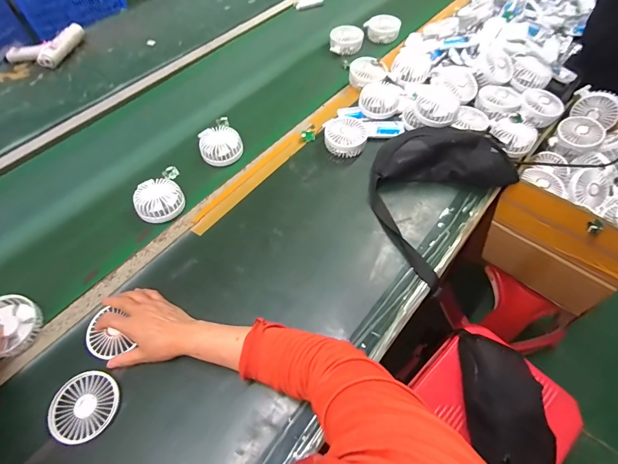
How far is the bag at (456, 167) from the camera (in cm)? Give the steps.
Edges: (491, 134), (401, 254)
Physical span ≈ 28.2 cm
Span in pixels = √((491 − 401)² + (254 − 134)²) = 150 px
Focal length ≈ 350 px
Distance from the camera = focal length × physical span / span in pixels = 350 × 28.2 / 150 = 65.8 cm
